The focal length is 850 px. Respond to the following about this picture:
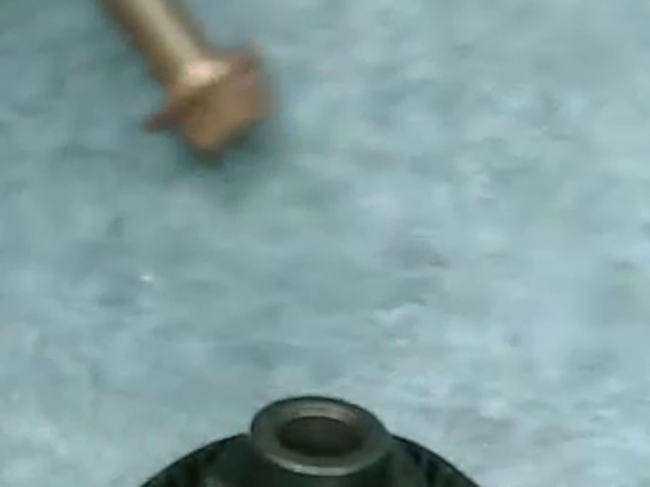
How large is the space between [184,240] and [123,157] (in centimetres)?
1.7

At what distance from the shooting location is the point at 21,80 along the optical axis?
14.0 centimetres

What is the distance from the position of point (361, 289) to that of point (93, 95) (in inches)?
2.12

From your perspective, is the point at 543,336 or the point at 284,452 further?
the point at 543,336

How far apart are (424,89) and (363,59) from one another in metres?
0.011

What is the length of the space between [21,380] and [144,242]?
0.036 metres

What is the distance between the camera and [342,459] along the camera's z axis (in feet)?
0.350

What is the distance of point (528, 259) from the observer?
14.4 cm

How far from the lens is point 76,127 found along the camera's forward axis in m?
0.141

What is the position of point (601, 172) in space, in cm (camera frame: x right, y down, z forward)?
(4.5, -1.2, 13.8)

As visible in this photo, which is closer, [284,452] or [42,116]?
[284,452]

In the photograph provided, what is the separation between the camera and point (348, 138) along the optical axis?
13.9 cm

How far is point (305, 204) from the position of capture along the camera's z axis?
0.143m

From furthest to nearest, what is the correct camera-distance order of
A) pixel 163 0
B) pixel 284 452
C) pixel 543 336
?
pixel 543 336 > pixel 163 0 > pixel 284 452

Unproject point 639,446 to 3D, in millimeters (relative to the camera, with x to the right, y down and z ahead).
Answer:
(58, 38, 154)

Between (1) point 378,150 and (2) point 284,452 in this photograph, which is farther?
(1) point 378,150

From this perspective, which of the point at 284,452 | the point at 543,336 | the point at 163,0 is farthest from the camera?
the point at 543,336

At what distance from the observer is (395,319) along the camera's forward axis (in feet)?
0.485

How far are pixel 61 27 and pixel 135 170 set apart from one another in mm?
24

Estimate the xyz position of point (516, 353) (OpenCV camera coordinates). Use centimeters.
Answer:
(3.4, 2.0, 14.9)

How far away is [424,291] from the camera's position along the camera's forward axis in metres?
0.146

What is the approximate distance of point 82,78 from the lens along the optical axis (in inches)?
5.47

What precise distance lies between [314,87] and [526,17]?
34 mm
